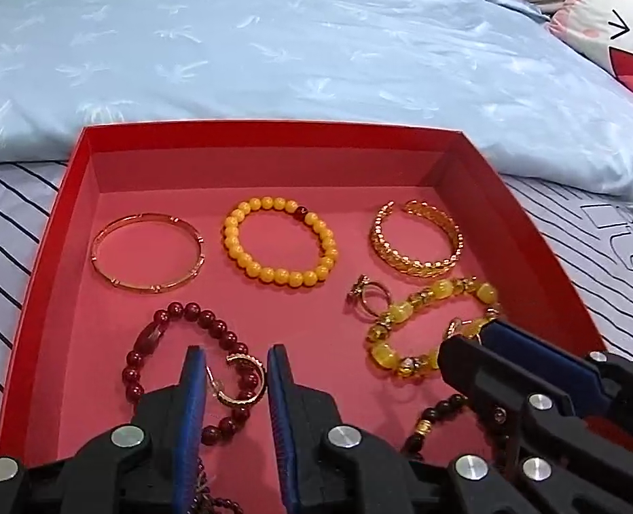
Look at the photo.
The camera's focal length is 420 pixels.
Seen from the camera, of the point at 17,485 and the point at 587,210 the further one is the point at 587,210.
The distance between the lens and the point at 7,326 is 160 mm.
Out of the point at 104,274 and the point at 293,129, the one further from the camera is the point at 293,129.
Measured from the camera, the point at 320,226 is 236 mm away.
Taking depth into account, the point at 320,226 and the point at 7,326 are 176 mm apart.
